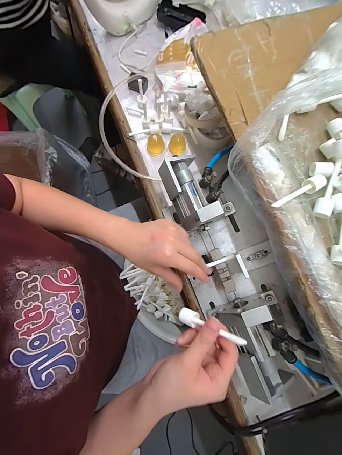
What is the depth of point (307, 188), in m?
0.243
